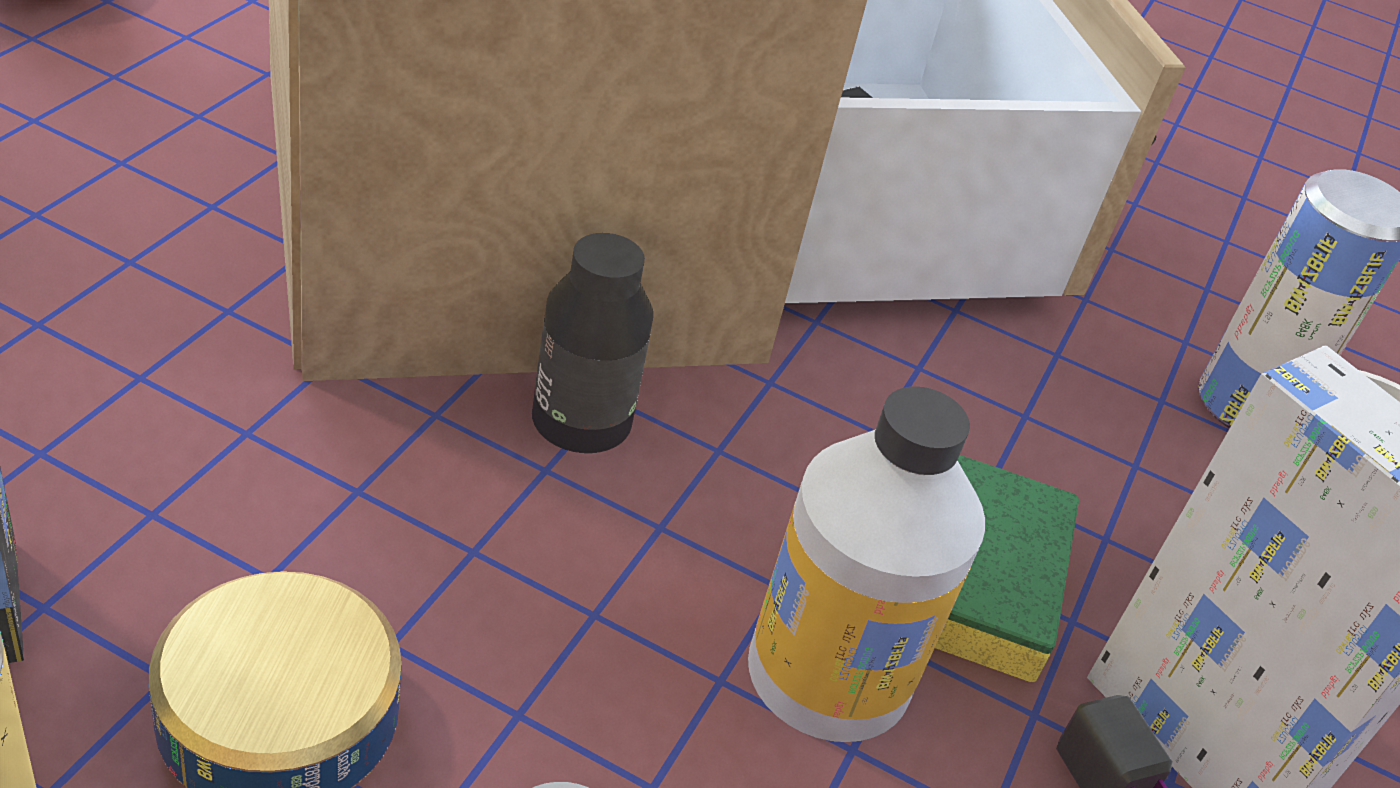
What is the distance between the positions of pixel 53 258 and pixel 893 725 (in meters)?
0.44

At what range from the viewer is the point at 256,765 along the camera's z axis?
0.49m

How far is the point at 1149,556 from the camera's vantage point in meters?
0.68

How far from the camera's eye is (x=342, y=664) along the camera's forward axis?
0.52 m

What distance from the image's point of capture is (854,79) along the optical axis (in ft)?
2.98

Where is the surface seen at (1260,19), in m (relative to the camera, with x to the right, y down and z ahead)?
(0.424, -0.284, 1.127)

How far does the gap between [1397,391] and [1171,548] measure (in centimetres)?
14.1

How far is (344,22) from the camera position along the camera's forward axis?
553mm

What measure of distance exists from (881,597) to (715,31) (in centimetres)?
23.6

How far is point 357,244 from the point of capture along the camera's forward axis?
62.4 cm

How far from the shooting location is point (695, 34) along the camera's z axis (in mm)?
594

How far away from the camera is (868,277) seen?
0.75 metres

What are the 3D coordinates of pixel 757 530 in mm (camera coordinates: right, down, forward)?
(25, 60, 650)

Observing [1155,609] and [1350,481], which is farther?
[1155,609]

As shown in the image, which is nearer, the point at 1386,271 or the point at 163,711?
the point at 163,711

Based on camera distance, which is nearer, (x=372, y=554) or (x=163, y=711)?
(x=163, y=711)

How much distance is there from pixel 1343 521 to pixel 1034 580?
0.15 m
